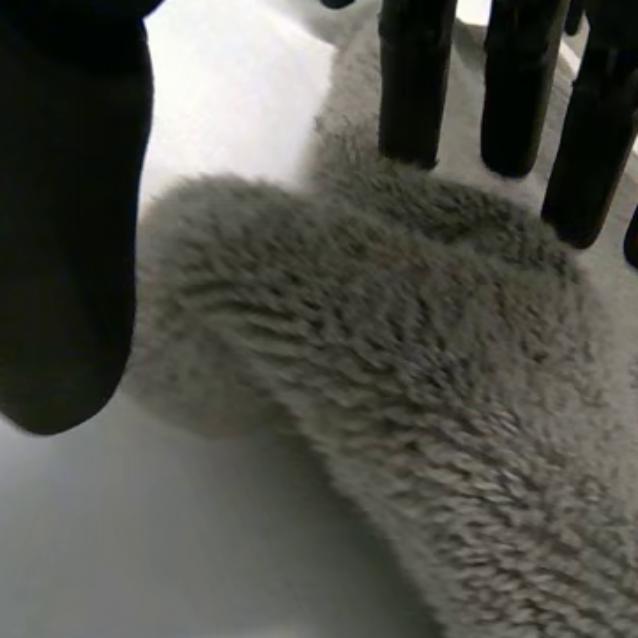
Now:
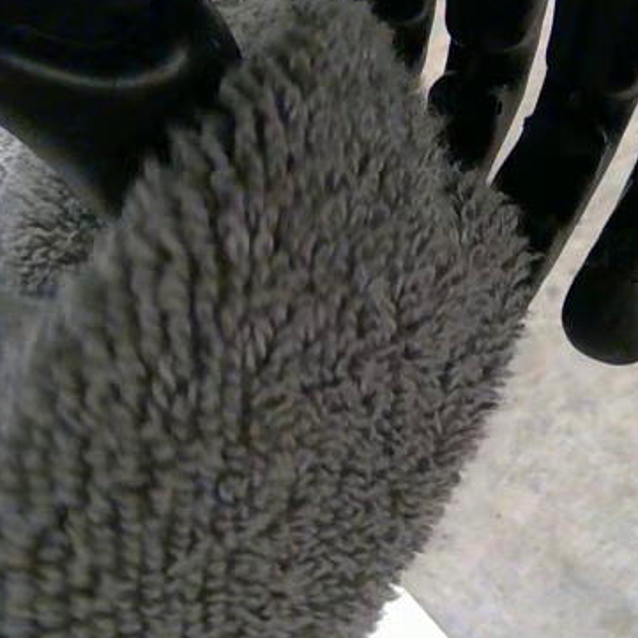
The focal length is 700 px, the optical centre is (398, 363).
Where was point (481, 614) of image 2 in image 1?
out of view
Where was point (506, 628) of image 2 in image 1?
out of view
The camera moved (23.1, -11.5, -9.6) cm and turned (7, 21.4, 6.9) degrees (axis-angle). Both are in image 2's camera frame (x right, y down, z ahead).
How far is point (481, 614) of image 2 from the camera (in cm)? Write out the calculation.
Match in image 1: out of view, so can't triangulate
Depth by eye: about 76.5 cm
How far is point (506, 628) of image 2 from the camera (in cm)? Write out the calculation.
Match in image 1: out of view, so can't triangulate
Depth by eye: about 75.6 cm
